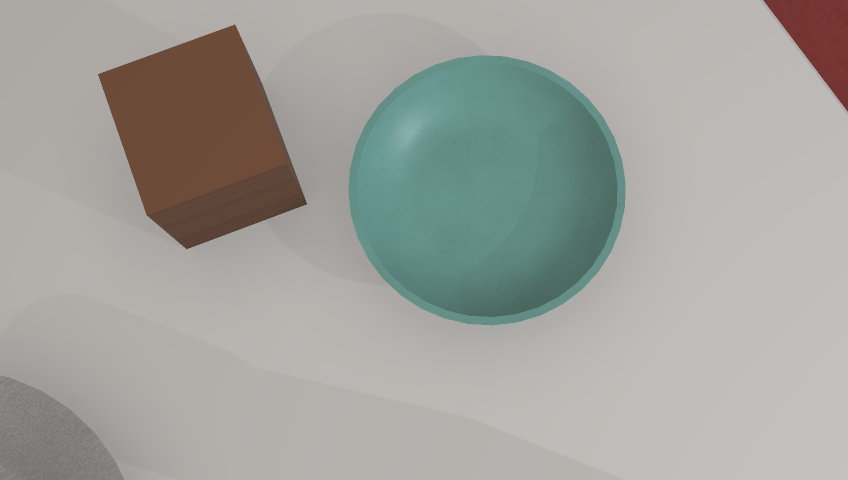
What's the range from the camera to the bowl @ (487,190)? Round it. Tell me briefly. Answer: Somewhere near 44 centimeters.
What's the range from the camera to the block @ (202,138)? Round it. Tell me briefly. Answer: Somewhere near 38 centimeters.
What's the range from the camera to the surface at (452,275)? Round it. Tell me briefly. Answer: Somewhere near 43 centimeters.
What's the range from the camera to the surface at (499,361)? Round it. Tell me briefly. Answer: Somewhere near 43 centimeters.
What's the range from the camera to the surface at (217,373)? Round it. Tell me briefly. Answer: Somewhere near 43 centimeters.
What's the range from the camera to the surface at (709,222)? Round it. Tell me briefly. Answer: Somewhere near 44 centimeters.
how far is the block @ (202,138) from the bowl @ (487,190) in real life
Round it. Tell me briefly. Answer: Somewhere around 11 centimeters.
